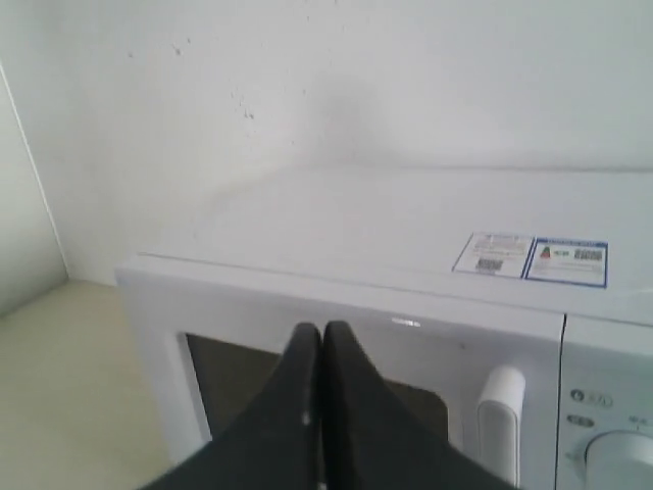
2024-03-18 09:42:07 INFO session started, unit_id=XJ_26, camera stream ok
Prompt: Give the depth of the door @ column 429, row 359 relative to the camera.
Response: Depth: 0.300 meters.

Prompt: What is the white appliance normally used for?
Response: Heating food

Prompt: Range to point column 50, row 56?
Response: 0.845 meters from the camera.

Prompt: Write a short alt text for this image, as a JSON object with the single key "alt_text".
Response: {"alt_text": "Dark gripper fingers in front of a white microwave with stickers on top"}

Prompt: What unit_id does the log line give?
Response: The log line gives the unit_id as XJ_26.

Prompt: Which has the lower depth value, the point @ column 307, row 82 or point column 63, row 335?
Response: Closer: the point @ column 307, row 82

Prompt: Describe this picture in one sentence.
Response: A white microwave with a dark window stands against a pale, slightly marked wall, with dark gripper fingers in the foreground.

